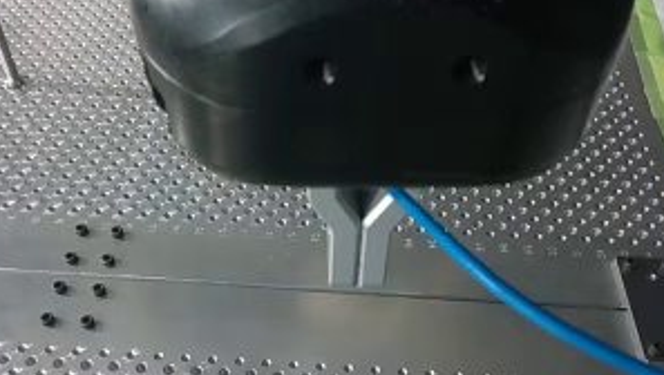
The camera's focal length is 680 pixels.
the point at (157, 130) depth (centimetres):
66
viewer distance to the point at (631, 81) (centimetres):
75
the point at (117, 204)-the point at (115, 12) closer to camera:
point at (117, 204)
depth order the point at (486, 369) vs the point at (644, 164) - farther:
point at (644, 164)
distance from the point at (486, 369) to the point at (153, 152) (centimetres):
36
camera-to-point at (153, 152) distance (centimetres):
64
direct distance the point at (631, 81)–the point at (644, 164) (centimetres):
13
